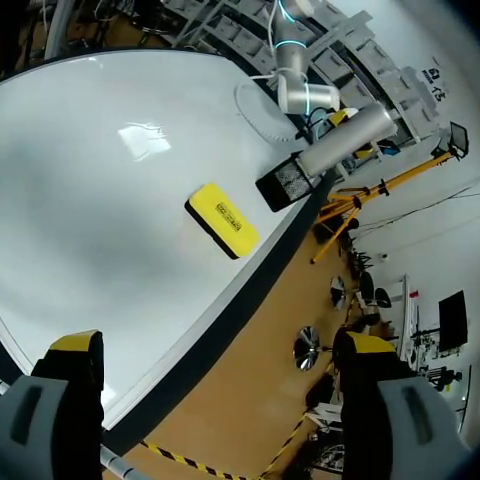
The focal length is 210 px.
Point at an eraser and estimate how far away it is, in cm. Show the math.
Position in the image: (222, 221)
Edge pixels: (196, 191), (251, 251)
Span in the image = √((251 - 196)² + (251 - 191)²) = 81 px
Actual span ≈ 11.2 cm
Distance from the camera = focal length · actual span / span in the image = 210 · 11.2 / 81 = 29.0 cm
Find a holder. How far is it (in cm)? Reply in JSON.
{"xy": [282, 184], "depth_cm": 35.9}
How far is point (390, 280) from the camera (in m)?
2.30
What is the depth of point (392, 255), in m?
2.13
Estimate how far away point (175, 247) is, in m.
0.26
